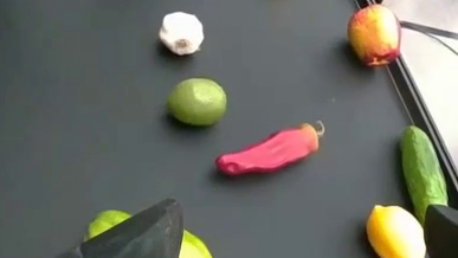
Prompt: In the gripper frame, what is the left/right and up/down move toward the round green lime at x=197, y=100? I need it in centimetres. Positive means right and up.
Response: (-8.6, -3.0)

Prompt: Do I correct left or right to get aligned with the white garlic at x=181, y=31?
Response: left

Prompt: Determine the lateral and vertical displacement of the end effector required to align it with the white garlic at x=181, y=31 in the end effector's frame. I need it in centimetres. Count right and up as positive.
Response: (-11.2, 3.1)

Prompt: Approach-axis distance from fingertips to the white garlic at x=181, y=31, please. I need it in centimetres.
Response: 34.5

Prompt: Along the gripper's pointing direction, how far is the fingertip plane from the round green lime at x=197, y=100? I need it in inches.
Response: 10.7

